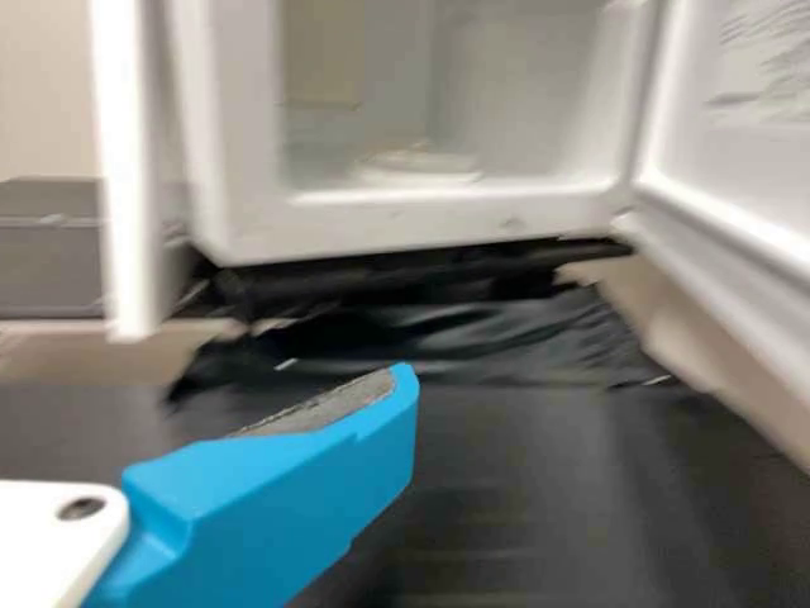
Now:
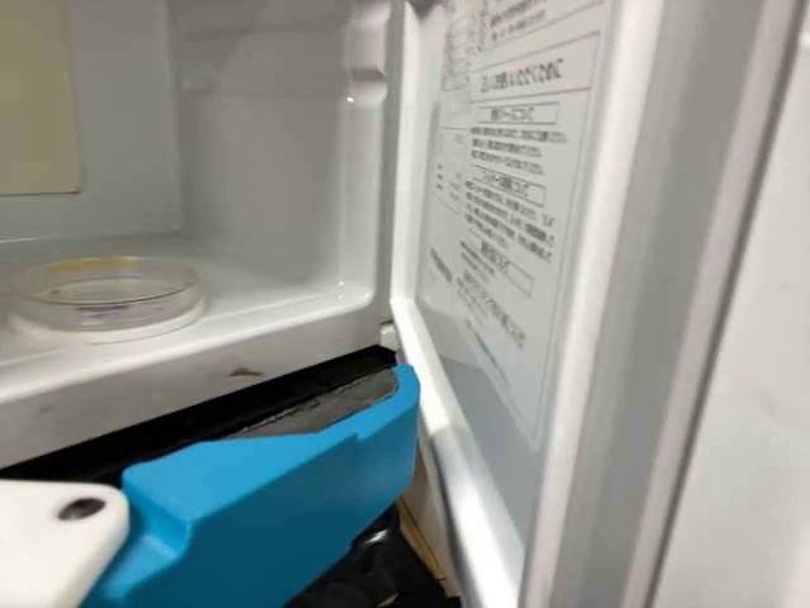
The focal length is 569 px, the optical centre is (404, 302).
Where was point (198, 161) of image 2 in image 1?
[451, 83]
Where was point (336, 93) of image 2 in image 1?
[597, 2]
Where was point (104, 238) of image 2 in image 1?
[372, 147]
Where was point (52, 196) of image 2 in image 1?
[341, 109]
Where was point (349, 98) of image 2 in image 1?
[611, 5]
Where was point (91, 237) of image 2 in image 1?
[363, 145]
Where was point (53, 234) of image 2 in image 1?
[338, 140]
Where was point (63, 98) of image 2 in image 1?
[358, 28]
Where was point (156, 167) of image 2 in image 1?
[415, 90]
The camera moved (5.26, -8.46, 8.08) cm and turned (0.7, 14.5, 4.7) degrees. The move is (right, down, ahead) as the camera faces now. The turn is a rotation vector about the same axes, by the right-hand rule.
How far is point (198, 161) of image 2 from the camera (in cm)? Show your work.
In image 1: (451, 83)
Lens distortion: small
Without the rotation = (451, 83) rotated by (-0.7, -14.5, -4.7) degrees = (288, 91)
Parallax in x = 288 - 198 = 90 px
Pixels from centre = 288 - 404 = -116 px
Depth = (focal length * move right - pixels from centre * move ahead) / parallax = (569 * 5.26 - (-116) * 8.08) / 90 = (2992.94 - (-937.28)) / 90 = 3930.22 / 90 = 43.7 cm
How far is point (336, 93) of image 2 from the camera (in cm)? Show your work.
In image 1: (597, 2)
Lens distortion: small
Without the rotation = (597, 2) rotated by (-0.7, -14.5, -4.7) degrees = (422, 16)
Parallax in x = 422 - 336 = 86 px
Pixels from centre = 422 - 404 = 18 px
Depth = (focal length * move right - pixels from centre * move ahead) / parallax = (569 * 5.26 - 18 * 8.08) / 86 = (2992.94 - 145.44) / 86 = 2847.5 / 86 = 33.1 cm
